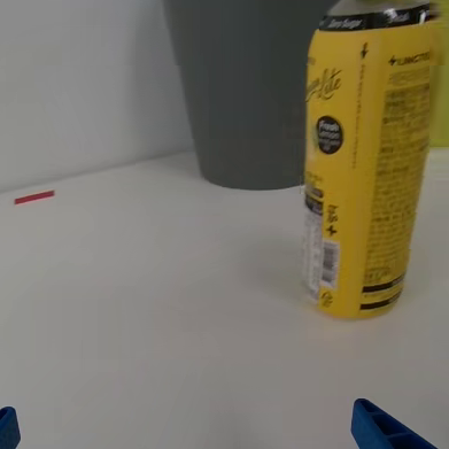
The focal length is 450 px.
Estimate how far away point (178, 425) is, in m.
0.23
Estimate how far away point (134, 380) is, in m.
0.26
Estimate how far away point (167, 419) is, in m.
0.23
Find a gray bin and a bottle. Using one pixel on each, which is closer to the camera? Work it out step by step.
Gray bin: pixel (241, 16), depth: about 36.2 cm
Bottle: pixel (371, 85), depth: about 20.4 cm
Comparison: 20.4 < 36.2
Closer: bottle
